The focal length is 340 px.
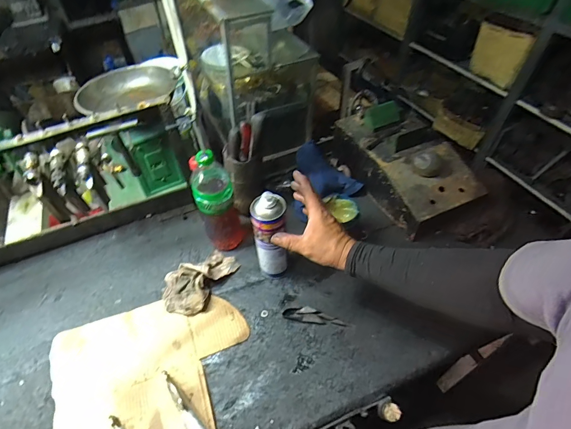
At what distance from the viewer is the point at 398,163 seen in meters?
0.807

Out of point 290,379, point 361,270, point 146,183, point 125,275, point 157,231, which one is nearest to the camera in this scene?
point 361,270

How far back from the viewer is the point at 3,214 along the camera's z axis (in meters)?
1.013

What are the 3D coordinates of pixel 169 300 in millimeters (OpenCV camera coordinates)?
(-241, 178, 683)

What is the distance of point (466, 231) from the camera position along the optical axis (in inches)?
31.32

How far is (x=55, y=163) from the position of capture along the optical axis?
23.04 inches

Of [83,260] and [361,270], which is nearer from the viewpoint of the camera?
[361,270]

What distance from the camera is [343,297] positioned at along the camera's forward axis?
71.5 cm

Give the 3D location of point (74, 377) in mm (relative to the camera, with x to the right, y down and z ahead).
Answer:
(-396, 305, 602)

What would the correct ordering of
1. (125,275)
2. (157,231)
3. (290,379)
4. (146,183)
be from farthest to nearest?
(146,183)
(157,231)
(125,275)
(290,379)

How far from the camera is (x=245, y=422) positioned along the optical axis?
58.1cm

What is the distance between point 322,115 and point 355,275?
61.5 centimetres

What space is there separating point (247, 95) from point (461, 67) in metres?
1.163

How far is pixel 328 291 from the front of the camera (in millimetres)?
724

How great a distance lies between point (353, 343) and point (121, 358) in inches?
17.54

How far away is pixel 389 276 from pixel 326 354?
22.7 cm

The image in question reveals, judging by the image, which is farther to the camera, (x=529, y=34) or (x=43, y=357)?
(x=529, y=34)

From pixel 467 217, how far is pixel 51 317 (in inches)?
36.75

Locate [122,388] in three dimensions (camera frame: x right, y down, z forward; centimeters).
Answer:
(-29.9, 31.9, 59.5)

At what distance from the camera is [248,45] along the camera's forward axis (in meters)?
0.898

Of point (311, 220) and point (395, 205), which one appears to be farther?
point (395, 205)

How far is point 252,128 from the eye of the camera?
0.709 m

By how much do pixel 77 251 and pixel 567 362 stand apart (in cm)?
90.6
